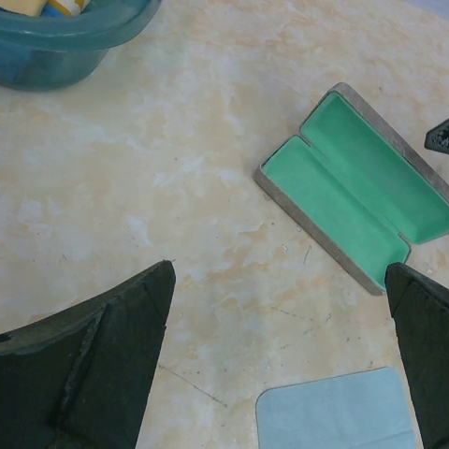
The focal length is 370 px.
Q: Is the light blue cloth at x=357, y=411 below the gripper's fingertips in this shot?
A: yes
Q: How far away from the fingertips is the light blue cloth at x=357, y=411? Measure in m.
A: 0.195
